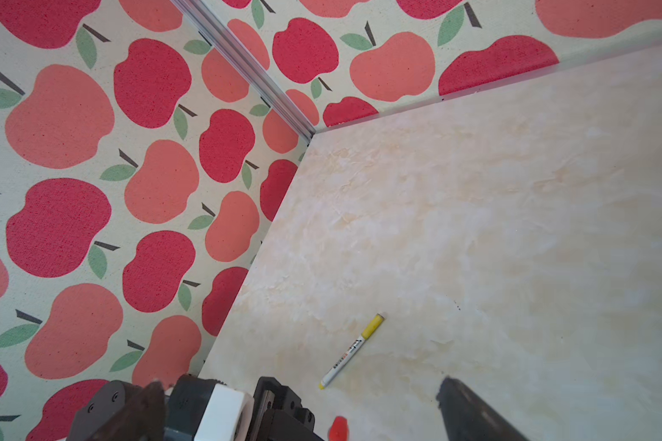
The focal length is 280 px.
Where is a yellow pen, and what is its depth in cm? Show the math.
Location: (376, 322)
Edge pixels: (319, 388), (381, 315)
Size in pixels = √((381 − 319)² + (388 − 315)²) = 96 px
Physical size ≈ 14.3 cm
Depth = focal length × physical size ÷ size in pixels = 280 × 14.3 ÷ 96 = 41.7 cm
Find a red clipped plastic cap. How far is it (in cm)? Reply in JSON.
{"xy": [339, 431], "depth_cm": 12.6}
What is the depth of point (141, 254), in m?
0.644
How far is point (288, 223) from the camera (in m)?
0.723
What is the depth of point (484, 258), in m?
0.370
